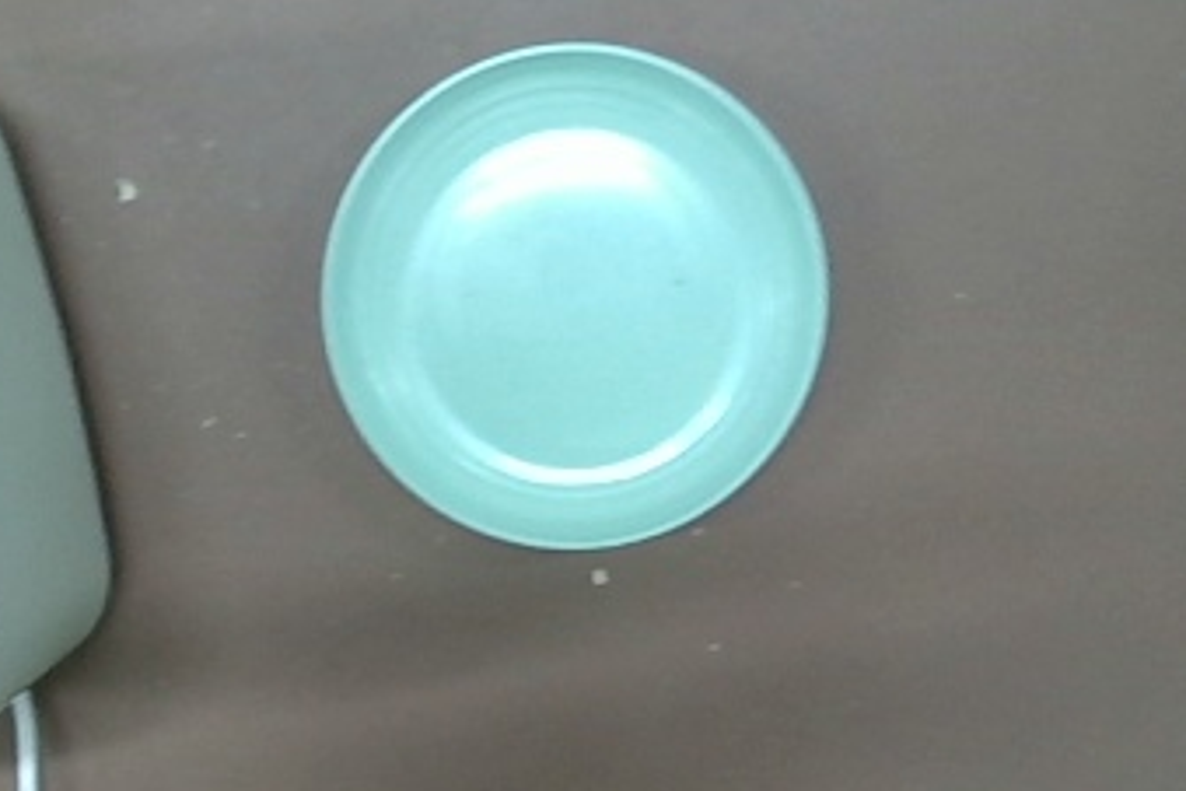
### Camera distance of the mint-green plate? A rough figure will do. Don't use digits.
five hundred fifty-three millimetres

### For a two-finger grasp, how wide is the mint-green plate? A rough figure will do. Don't use digits.
two hundred millimetres

